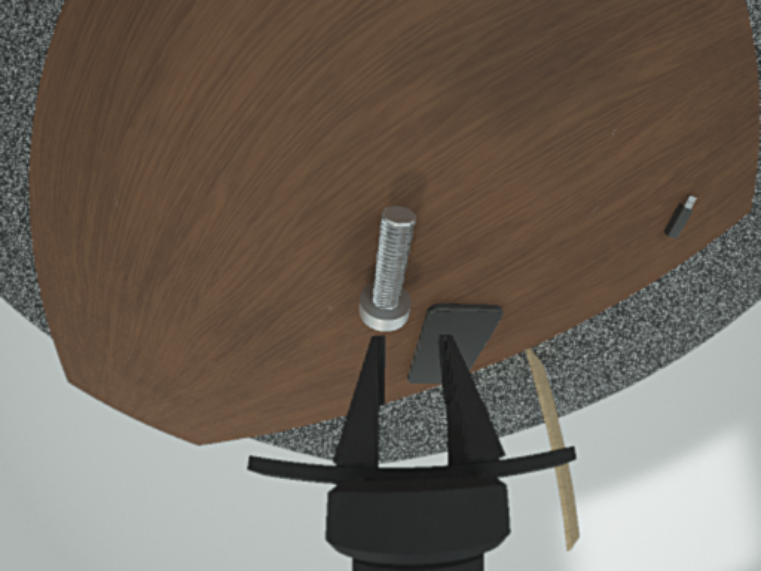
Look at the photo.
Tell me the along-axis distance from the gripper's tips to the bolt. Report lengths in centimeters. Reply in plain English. The bolt lies ahead of the gripper tips, along the gripper axis, by 6.2 cm.
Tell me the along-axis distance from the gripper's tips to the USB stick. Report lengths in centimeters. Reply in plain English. The USB stick lies ahead of the gripper tips, along the gripper axis, by 8.7 cm.
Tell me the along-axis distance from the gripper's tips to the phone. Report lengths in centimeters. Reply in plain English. The phone lies ahead of the gripper tips, along the gripper axis, by 7.8 cm.
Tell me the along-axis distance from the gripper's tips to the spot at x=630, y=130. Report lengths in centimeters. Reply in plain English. The spot at x=630, y=130 lies ahead of the gripper tips, along the gripper axis, by 9.6 cm.
